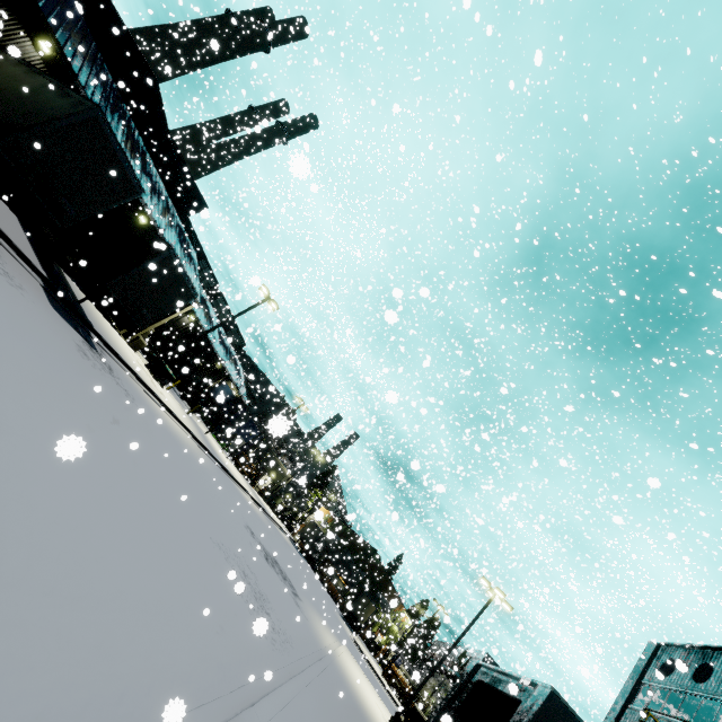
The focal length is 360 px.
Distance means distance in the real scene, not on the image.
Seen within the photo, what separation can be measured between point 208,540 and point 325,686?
6.40m

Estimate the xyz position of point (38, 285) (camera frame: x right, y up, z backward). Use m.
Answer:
(-11.56, 2.69, -12.96)

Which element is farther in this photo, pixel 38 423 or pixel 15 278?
pixel 15 278

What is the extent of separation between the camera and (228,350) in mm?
47062

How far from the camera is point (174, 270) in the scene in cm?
1505

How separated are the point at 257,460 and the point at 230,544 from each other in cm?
4185

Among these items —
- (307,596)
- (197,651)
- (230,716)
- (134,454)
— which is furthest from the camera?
(307,596)

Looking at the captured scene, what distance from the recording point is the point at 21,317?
30.1 ft

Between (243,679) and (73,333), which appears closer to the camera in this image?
(243,679)

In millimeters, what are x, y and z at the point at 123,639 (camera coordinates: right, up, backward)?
(-3109, -3641, -4727)

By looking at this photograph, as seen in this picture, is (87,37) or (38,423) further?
(87,37)

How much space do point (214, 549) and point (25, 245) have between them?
13501 mm

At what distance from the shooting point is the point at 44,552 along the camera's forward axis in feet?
14.5

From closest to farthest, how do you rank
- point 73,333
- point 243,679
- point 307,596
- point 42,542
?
point 42,542, point 243,679, point 73,333, point 307,596

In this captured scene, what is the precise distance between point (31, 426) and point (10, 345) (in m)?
2.59

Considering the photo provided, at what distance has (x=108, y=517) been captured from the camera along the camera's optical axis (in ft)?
21.4

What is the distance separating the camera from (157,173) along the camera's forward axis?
85.0 feet

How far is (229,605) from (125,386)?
34.6ft

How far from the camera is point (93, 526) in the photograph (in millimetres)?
5836

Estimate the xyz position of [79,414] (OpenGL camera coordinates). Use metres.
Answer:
(-6.61, -1.26, -8.48)

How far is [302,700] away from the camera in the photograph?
8977mm

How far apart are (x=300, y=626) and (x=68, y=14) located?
24227mm

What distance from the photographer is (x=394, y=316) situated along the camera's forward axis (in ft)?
12.5
